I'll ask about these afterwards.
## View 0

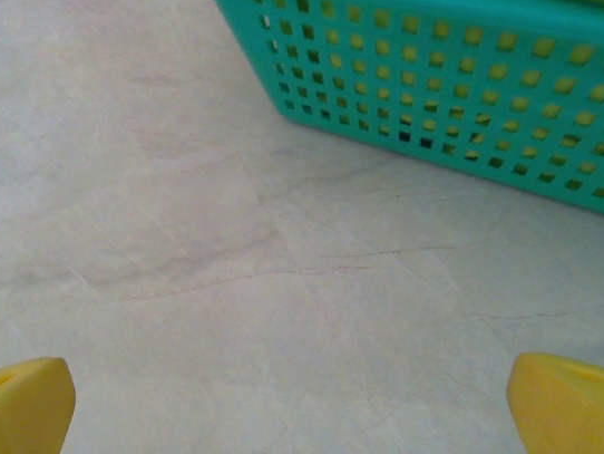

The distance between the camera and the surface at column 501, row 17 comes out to 12.1 cm.
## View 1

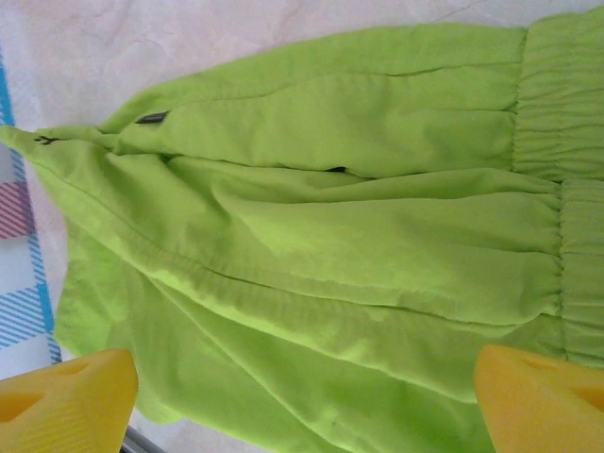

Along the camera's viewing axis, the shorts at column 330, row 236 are 17.2 cm out.
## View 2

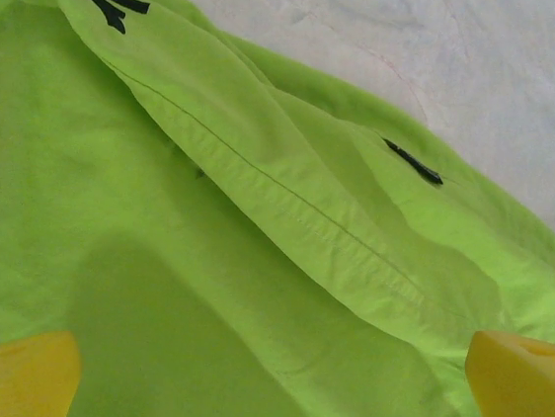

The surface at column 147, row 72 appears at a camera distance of 13.5 cm.
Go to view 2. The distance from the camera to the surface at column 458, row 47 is 24.3 cm.
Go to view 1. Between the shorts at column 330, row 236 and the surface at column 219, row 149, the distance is 11.2 cm.
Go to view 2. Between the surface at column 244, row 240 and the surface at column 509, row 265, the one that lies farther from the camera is the surface at column 509, row 265.
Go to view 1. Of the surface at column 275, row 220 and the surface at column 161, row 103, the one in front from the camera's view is the surface at column 275, row 220.
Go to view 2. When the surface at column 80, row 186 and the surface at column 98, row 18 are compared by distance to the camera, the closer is the surface at column 98, row 18.
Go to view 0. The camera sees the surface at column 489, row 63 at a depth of 14.7 cm.
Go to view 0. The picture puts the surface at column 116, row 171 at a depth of 24.2 cm.
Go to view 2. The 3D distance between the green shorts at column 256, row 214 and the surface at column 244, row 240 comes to 2.6 cm.
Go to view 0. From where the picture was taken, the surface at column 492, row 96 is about 16.4 cm away.
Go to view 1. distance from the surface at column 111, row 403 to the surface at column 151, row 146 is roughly 23.8 cm
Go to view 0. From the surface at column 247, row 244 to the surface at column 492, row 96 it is 12.0 cm.
